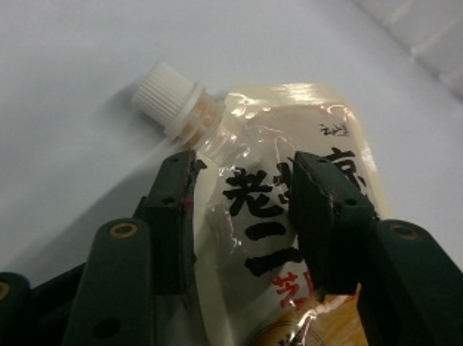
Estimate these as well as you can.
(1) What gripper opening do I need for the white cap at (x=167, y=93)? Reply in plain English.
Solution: I'd say 20 mm.
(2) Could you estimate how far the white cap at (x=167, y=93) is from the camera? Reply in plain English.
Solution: It's 104 mm away.
